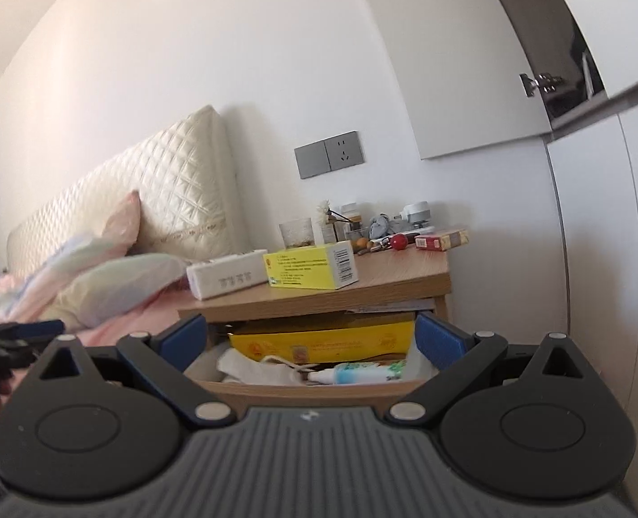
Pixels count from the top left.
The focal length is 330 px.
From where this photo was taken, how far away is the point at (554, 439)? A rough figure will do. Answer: 4cm
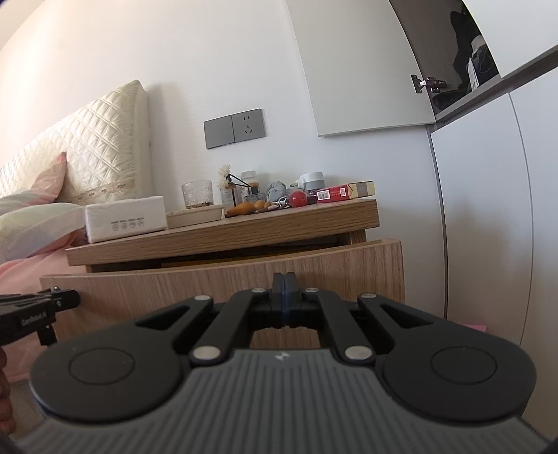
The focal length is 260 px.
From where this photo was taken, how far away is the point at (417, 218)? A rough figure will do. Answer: 66cm
